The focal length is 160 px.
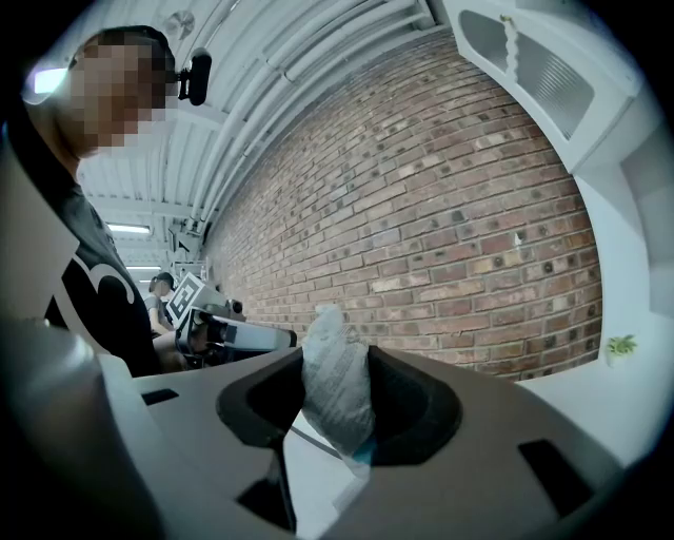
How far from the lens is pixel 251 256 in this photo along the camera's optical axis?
1338mm

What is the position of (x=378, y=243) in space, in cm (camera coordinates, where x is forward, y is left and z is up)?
(62.8, -16.7, 10.8)

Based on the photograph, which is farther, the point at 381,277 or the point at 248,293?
the point at 248,293

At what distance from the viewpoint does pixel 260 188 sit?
128.1 cm

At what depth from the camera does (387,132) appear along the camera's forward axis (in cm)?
58.4

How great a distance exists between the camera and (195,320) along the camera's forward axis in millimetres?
162

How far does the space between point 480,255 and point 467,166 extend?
1.054ft

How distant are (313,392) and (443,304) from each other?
550 millimetres

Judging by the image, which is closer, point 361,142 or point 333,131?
point 361,142

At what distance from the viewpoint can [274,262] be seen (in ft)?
3.582

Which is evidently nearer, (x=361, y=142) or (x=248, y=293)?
(x=361, y=142)

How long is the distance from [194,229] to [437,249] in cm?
352.2

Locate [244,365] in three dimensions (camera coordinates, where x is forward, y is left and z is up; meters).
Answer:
(0.063, 0.044, -0.045)

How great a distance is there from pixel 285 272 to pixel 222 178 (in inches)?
59.05

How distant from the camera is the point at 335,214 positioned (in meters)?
0.761

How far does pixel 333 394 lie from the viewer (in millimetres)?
78

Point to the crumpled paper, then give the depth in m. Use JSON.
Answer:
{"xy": [335, 385], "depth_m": 0.079}

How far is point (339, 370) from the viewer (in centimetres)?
8.3
